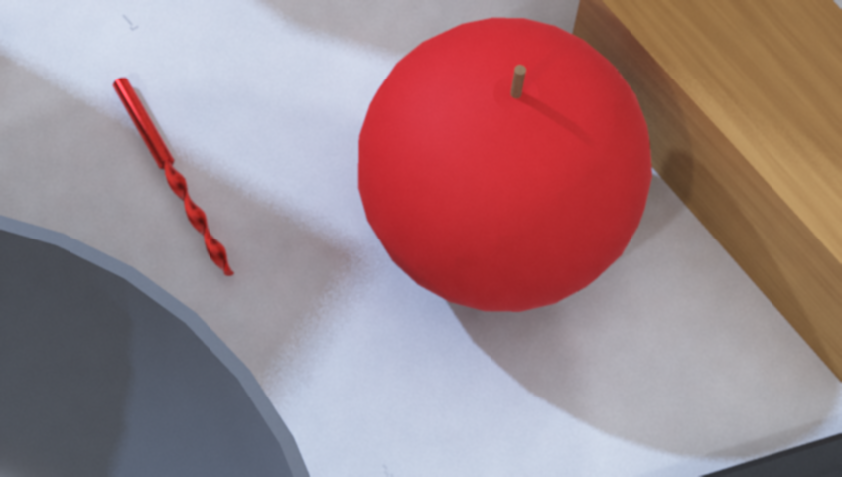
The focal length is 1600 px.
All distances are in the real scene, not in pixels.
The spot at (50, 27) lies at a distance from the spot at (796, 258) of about 8.2 inches.
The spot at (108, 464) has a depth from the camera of 14.2 inches.
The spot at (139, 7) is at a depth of 17.4 inches.
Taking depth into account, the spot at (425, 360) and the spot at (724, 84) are 3.9 inches apart.
